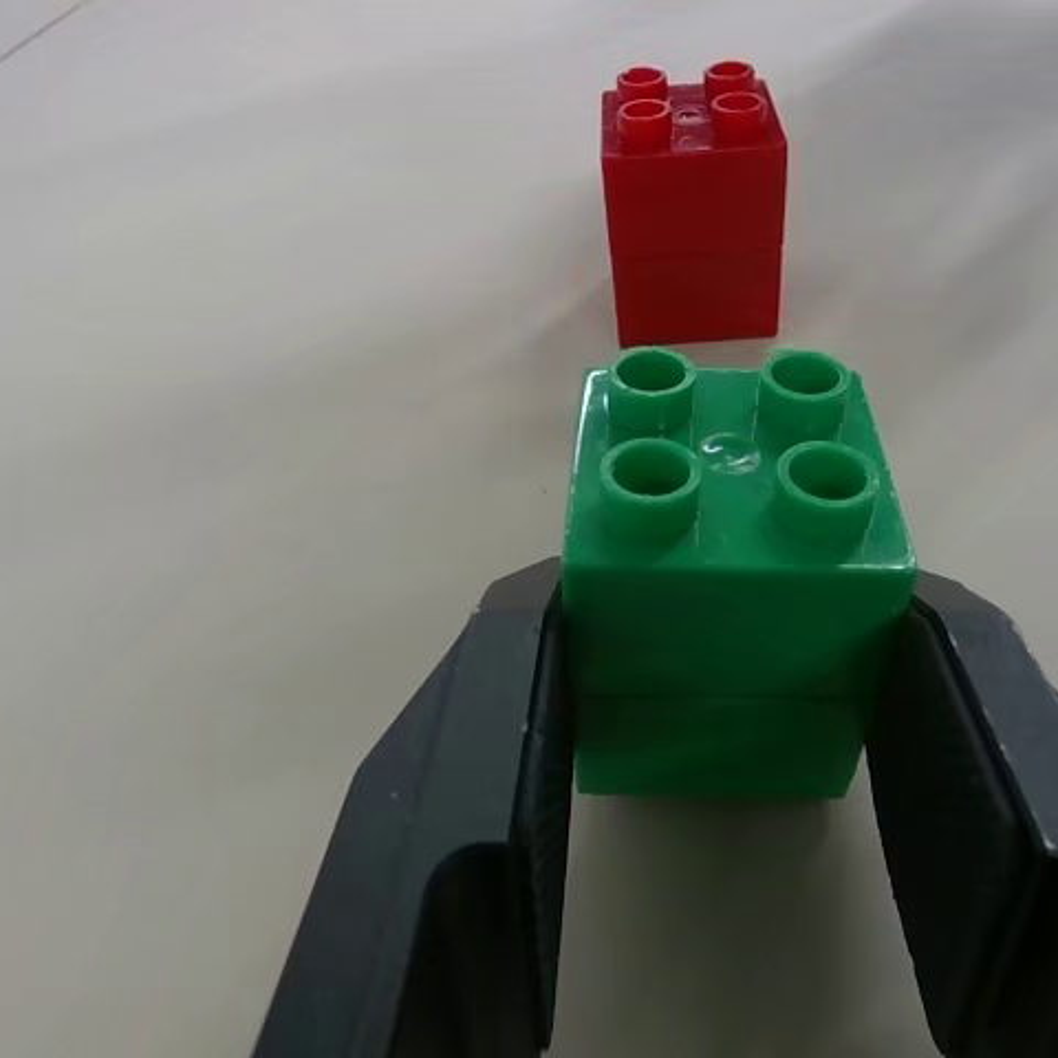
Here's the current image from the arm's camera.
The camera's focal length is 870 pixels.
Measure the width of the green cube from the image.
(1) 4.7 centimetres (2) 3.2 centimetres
2

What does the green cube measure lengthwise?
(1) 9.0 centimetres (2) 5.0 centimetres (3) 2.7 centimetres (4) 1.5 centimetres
2

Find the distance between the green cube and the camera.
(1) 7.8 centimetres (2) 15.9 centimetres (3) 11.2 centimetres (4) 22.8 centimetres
1

